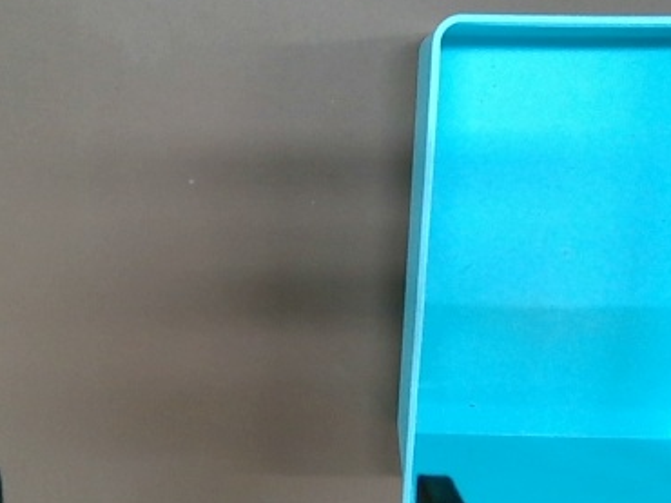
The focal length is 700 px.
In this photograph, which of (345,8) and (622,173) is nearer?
(345,8)

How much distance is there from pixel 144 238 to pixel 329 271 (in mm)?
138

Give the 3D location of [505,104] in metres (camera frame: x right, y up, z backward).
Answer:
(0.113, 0.099, -0.485)

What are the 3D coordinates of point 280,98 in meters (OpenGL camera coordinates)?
(-0.038, 0.105, -0.479)

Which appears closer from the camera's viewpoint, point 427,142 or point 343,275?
point 427,142

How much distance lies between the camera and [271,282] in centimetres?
51.9

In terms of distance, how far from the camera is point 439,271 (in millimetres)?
519

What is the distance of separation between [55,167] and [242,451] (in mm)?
264

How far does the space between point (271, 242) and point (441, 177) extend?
0.129 meters

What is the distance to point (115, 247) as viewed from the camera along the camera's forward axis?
19.92 inches

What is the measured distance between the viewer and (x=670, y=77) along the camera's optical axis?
485mm

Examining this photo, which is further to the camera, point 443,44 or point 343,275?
point 343,275

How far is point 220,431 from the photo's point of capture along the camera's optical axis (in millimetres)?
554

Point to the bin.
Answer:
[410,309]

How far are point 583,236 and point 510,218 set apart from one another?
53 mm

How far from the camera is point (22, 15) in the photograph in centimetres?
45.5

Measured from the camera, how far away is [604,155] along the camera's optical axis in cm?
49.8

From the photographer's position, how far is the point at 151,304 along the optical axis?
0.520 meters
